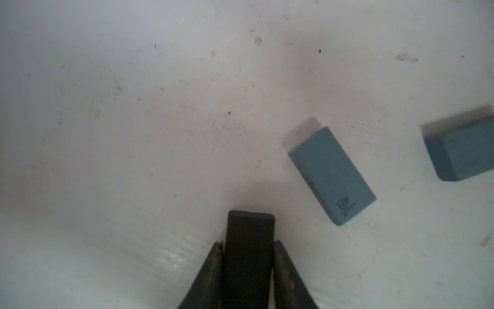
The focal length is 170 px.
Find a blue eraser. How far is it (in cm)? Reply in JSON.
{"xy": [337, 183], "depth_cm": 9.1}
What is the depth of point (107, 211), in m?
0.10
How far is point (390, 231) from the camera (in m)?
0.10
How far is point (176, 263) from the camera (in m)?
0.10
